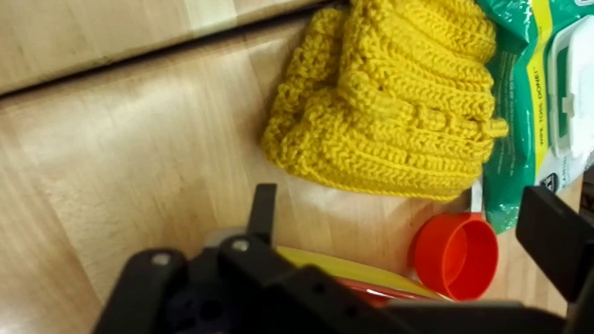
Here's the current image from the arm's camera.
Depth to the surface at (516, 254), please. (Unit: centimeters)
Somewhere near 48.5 cm.
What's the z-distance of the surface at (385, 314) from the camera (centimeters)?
Looks like 8.3 cm.
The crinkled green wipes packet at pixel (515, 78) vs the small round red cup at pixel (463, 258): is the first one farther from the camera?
nope
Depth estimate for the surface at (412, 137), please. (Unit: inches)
Maybe 11.0 in.
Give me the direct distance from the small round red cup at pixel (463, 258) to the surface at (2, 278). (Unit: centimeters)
I'd say 34.9 cm.
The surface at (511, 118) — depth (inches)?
Estimated at 13.2 in.
